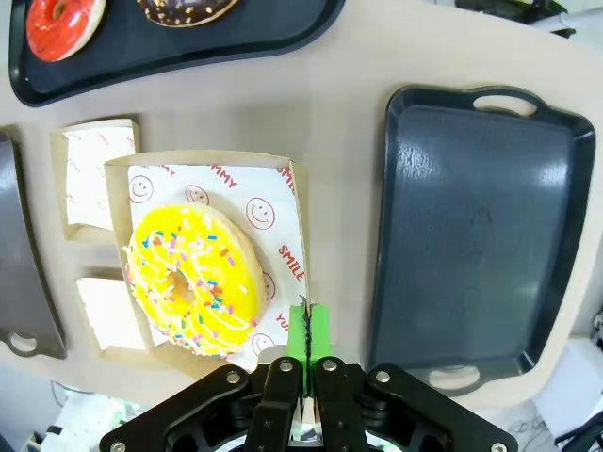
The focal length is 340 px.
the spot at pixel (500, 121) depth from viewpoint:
331 mm.
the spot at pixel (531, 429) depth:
1704 mm.
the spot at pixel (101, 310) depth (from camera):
416 mm.
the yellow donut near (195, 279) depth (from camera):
154 mm.
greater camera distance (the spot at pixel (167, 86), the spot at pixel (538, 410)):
The spot at pixel (538, 410).
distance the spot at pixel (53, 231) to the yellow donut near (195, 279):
391 mm.
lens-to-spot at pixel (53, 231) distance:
394 mm.
